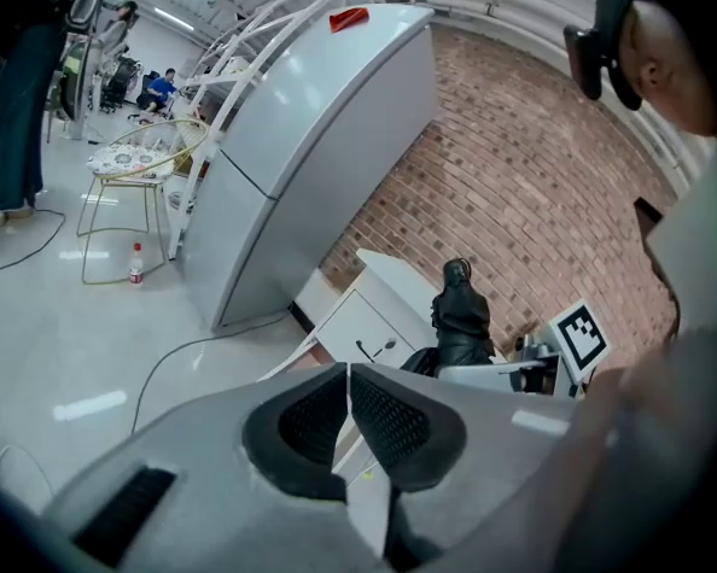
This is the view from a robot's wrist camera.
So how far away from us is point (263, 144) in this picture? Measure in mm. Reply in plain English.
Point (263, 144) is at a depth of 425mm.
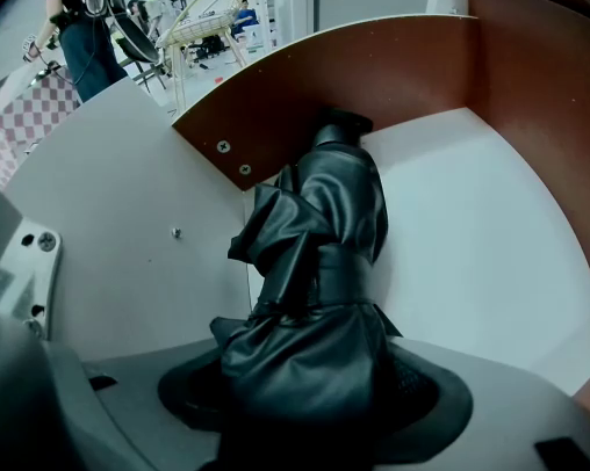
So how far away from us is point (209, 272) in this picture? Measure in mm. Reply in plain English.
Point (209, 272) is at a depth of 111mm.
